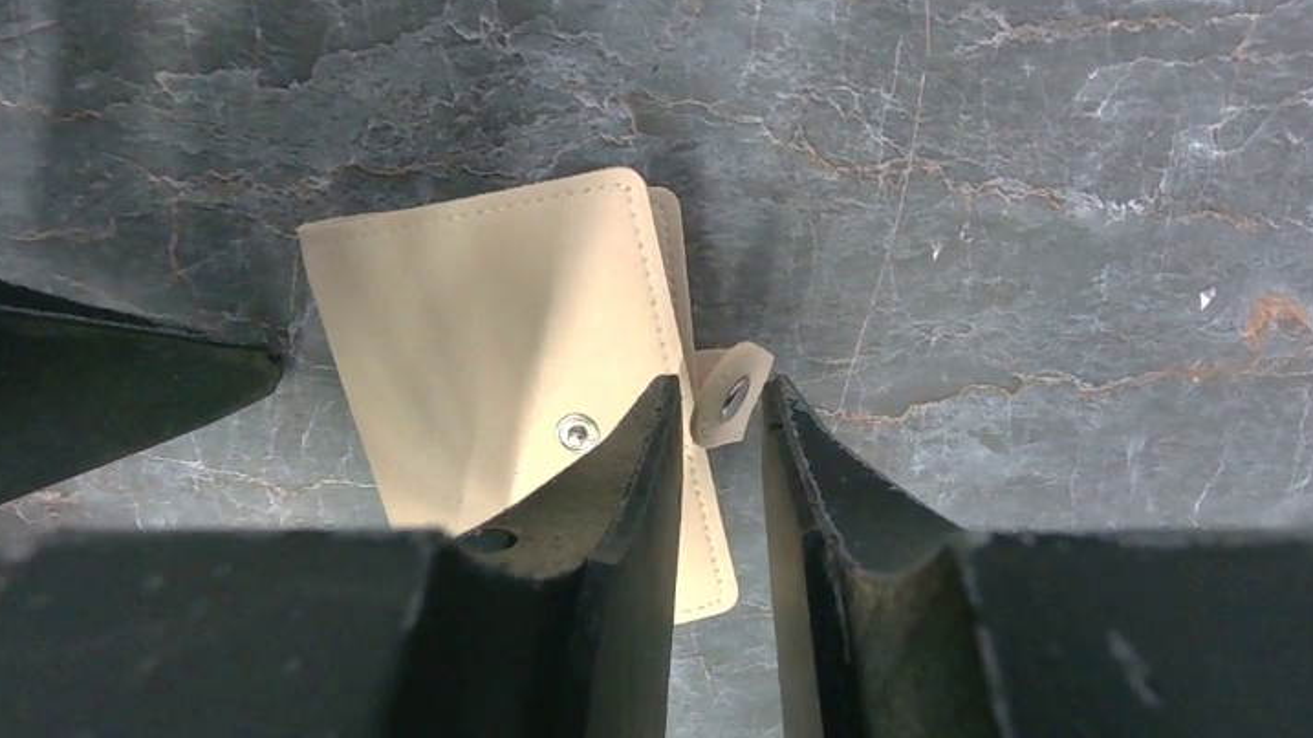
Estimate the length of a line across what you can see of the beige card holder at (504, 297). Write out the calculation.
Real span ≈ 9.1 cm
Edges: (364, 446), (770, 373)
Span in pixels = √((770 - 364)² + (446 - 373)²) = 413 px
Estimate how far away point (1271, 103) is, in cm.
18.4
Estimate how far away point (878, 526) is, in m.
0.079
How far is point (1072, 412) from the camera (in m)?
0.205
